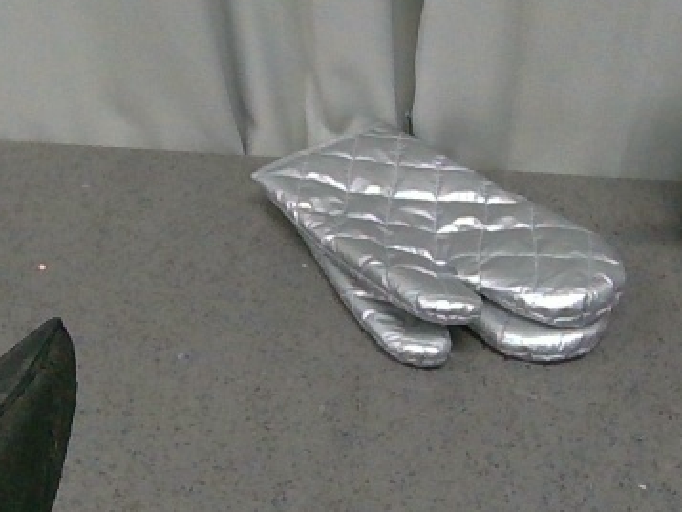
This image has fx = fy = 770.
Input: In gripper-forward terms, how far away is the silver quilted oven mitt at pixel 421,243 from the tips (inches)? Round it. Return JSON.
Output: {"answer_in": 15}
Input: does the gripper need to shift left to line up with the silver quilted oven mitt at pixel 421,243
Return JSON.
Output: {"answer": false}
